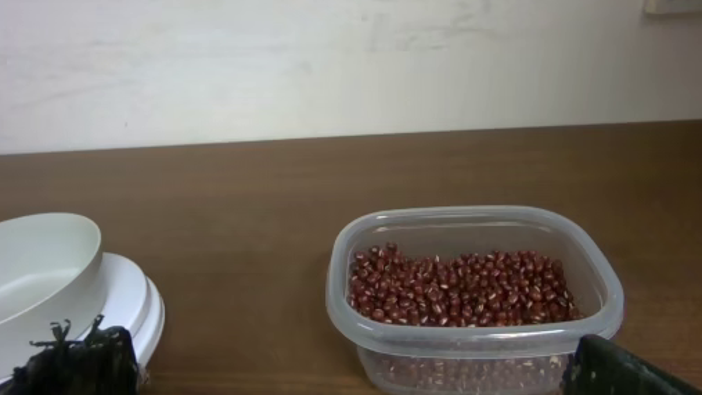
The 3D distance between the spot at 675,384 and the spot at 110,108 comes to 0.693 m.
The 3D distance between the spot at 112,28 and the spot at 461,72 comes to 0.452 m.
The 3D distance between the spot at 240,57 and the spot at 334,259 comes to 0.397 m.
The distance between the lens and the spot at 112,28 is 0.569 m.
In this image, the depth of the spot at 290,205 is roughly 0.481 m.
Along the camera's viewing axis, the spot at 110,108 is 0.624 m out.
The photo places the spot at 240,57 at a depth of 0.583 m.
